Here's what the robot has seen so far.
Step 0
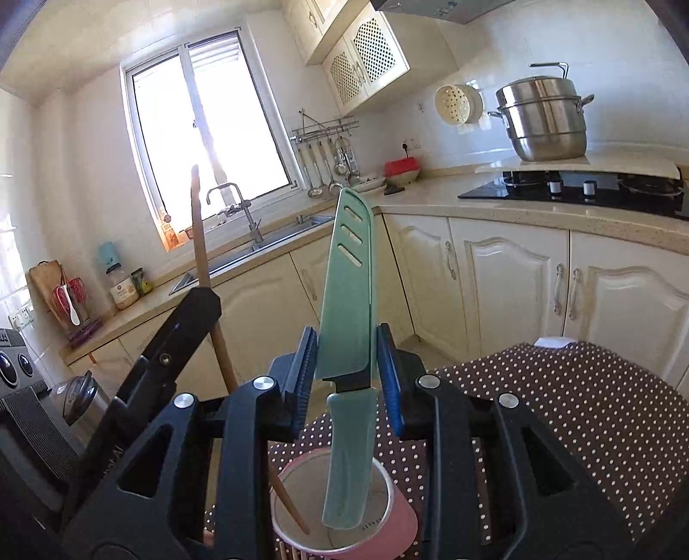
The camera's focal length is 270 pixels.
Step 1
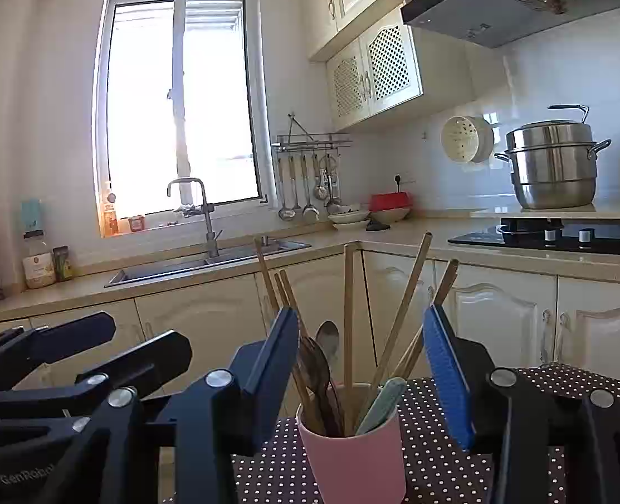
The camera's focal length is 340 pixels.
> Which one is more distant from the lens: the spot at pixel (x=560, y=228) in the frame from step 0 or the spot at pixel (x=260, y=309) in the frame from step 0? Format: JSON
{"result": "spot at pixel (x=260, y=309) in the frame from step 0"}
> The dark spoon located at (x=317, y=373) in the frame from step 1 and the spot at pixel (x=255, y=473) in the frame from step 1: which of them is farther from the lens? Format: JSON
{"result": "spot at pixel (x=255, y=473) in the frame from step 1"}
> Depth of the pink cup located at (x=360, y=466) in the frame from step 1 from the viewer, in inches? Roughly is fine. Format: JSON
{"result_in": 9}
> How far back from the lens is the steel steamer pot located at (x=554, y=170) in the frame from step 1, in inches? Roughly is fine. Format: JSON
{"result_in": 29}
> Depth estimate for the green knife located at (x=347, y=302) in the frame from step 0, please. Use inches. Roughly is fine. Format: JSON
{"result_in": 5}
